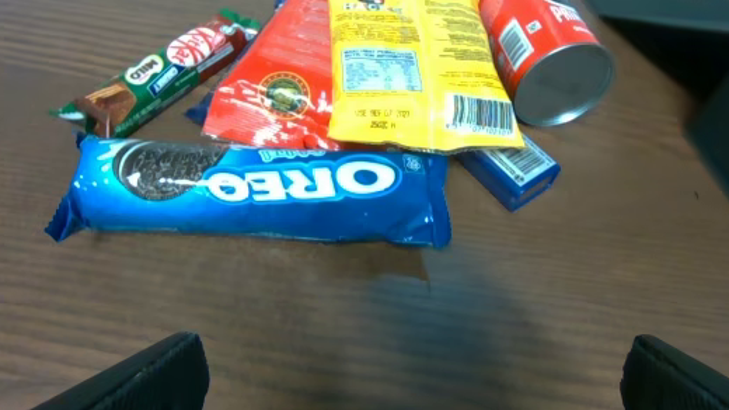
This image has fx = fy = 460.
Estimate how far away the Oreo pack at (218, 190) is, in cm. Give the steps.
Real size ≈ 17.0 cm
Edges: (69, 188), (444, 194)
Size in the image = sqrt((444 - 69)^2 + (194 - 188)^2) = 375 px
Distance = focal length * real size / size in the image = 460 * 17.0 / 375 = 20.9 cm
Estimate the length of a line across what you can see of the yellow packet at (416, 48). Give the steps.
Real size ≈ 9.4 cm
Edges: (333, 52), (488, 45)
Size in the image = sqrt((488 - 333)^2 + (52 - 45)^2) = 155 px
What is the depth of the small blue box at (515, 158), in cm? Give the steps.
Real size ≈ 4.1 cm
Edges: (486, 188), (533, 141)
Size in the image = sqrt((533 - 486)^2 + (188 - 141)^2) = 66 px
Distance = focal length * real size / size in the image = 460 * 4.1 / 66 = 28.6 cm
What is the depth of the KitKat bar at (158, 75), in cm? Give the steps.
Real size ≈ 2.9 cm
Edges: (147, 56), (173, 99)
Size in the image = sqrt((173 - 147)^2 + (99 - 56)^2) = 50 px
Distance = focal length * real size / size in the image = 460 * 2.9 / 50 = 26.7 cm
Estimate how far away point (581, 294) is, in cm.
24.8
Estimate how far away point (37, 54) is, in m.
0.296
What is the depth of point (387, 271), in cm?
23.9
